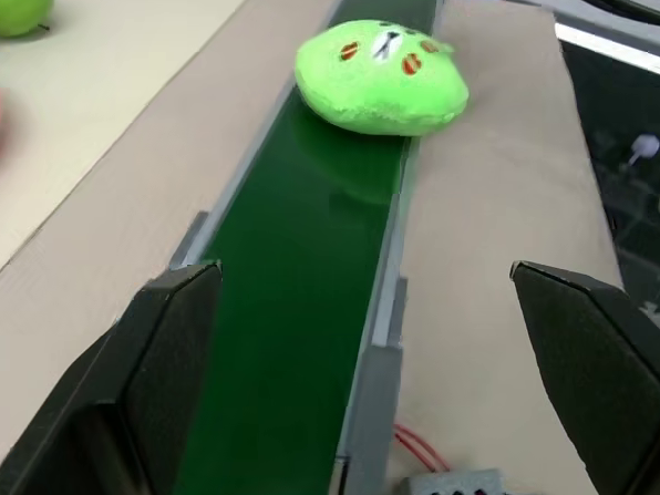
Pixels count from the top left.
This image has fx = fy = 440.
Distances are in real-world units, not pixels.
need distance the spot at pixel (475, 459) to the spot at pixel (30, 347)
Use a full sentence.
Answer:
The direct distance between the spot at pixel (475, 459) and the spot at pixel (30, 347) works out to 24.1 cm.
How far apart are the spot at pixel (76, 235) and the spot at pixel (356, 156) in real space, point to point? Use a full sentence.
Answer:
Measured point to point, the spot at pixel (76, 235) and the spot at pixel (356, 156) are 18.7 cm apart.
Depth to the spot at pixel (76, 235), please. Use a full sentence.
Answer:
Judging by eye, the spot at pixel (76, 235) is 28.1 cm from the camera.
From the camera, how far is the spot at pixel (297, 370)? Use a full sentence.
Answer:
In camera coordinates, the spot at pixel (297, 370) has a depth of 16.1 cm.
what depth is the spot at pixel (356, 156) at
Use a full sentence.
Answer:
The estimated depth of the spot at pixel (356, 156) from the camera is 24.9 cm.
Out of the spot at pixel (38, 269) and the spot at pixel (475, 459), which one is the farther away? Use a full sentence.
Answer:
Out of the spot at pixel (38, 269) and the spot at pixel (475, 459), the one further from the camera is the spot at pixel (38, 269).
